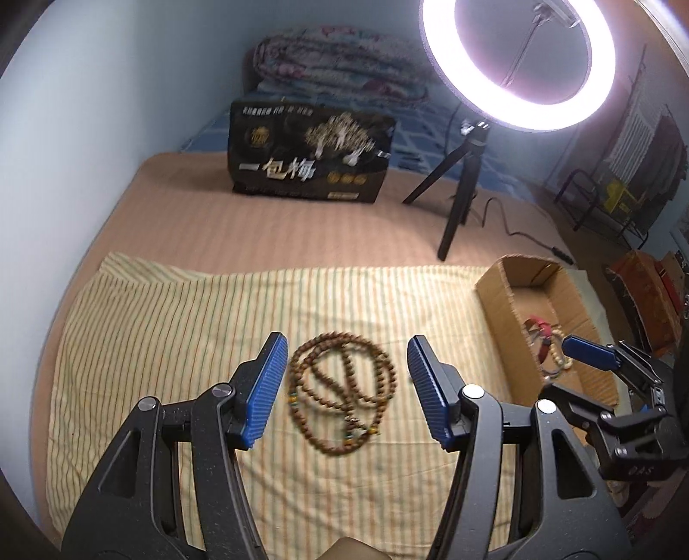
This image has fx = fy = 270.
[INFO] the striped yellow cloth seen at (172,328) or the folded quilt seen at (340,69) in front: The striped yellow cloth
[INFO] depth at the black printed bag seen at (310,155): 35.1 centimeters
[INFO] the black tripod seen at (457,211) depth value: 34.5 centimeters
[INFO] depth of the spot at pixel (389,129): 33.3 centimeters
